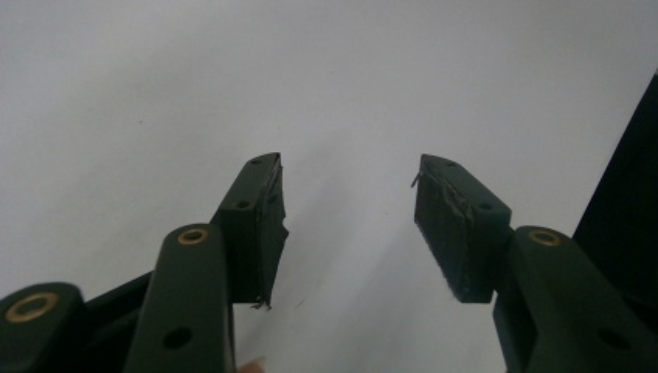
depth order the spot at x=242, y=55 vs the spot at x=109, y=196 - farther:
The spot at x=242, y=55.
the spot at x=323, y=207 distance from lens:
15.1 cm.
distance camera to the spot at x=529, y=44:
20.4 cm.
line length the spot at x=401, y=350 to the spot at x=379, y=257:
3.9 cm.
the spot at x=379, y=257 depth (from camera):
14.8 cm.
distance camera to the spot at x=340, y=331:
13.6 cm.
